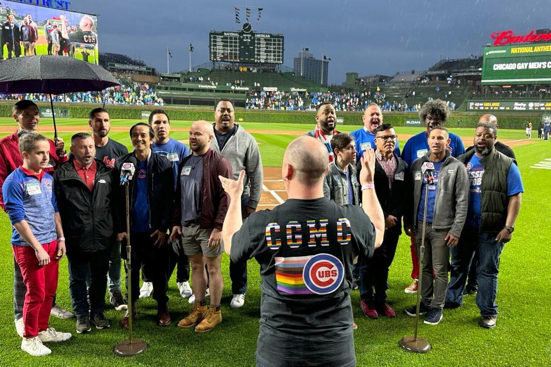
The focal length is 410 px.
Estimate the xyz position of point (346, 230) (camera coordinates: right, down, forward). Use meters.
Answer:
(0.36, 0.23, 2.08)

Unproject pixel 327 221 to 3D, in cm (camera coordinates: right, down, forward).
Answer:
(26, 19, 205)

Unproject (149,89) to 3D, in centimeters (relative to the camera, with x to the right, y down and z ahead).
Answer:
(-1945, -1446, 6448)

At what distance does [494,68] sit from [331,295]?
233ft

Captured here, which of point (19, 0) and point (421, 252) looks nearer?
point (421, 252)

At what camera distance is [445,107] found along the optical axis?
17.2 ft

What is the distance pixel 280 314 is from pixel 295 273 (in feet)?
0.75

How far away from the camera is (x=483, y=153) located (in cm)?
479

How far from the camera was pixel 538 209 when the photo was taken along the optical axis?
10504 millimetres

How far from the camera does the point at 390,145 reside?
4867 millimetres

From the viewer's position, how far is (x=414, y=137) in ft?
18.9

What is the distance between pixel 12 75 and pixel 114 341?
3006 mm

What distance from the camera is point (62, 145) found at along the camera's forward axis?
15.1 feet

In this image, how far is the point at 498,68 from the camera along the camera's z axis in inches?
2444

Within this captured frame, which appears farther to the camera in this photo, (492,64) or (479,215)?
(492,64)

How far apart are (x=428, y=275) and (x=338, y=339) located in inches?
133

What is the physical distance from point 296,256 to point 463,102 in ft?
225

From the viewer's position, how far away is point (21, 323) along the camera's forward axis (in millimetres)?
4291

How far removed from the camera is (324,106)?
5.32m

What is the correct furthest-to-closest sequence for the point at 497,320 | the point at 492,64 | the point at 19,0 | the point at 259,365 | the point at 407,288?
the point at 492,64 → the point at 19,0 → the point at 407,288 → the point at 497,320 → the point at 259,365

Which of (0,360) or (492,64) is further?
(492,64)

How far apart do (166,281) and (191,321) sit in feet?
1.75

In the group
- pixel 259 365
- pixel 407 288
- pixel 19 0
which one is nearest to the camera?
pixel 259 365
